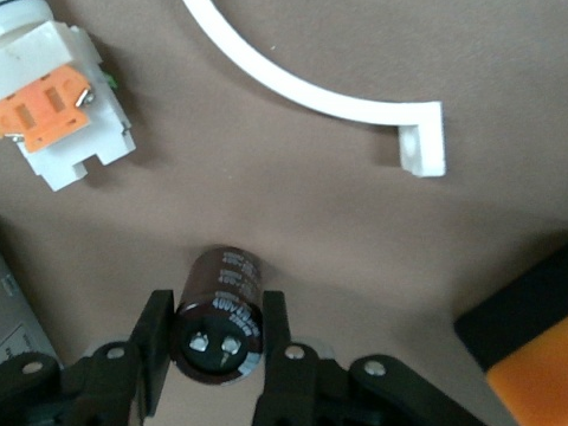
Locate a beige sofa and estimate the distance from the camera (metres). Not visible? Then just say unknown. unknown
Quick check: width of the capacitor? Answer in a sentence. Not visible? Then just say unknown. The capacitor is approximately 0.028 m in width.
